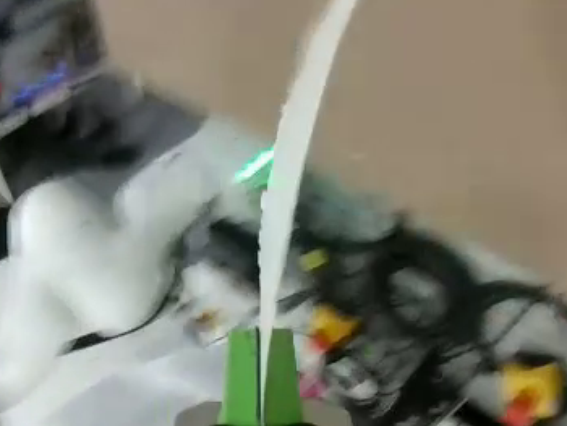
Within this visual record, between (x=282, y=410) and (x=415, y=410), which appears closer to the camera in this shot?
(x=282, y=410)

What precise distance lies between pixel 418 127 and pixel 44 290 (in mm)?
564

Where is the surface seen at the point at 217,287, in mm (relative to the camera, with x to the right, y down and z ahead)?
(-142, 160, 1258)

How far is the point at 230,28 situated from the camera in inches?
24.85

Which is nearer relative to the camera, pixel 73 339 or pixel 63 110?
pixel 73 339

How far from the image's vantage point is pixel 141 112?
2.804 metres

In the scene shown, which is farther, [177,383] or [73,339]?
[177,383]

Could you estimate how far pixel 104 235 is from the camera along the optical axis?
771 millimetres

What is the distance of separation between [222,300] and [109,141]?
6.749 ft

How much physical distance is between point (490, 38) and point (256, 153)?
0.522 m

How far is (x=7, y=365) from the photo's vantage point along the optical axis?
0.836 metres

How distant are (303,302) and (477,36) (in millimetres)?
751

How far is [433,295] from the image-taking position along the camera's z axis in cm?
86.3

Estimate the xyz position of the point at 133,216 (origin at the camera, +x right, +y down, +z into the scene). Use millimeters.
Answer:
(-210, 4, 806)

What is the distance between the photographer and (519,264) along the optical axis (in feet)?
1.721

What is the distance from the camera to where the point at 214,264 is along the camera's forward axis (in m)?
1.209

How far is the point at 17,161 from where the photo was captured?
2534 millimetres
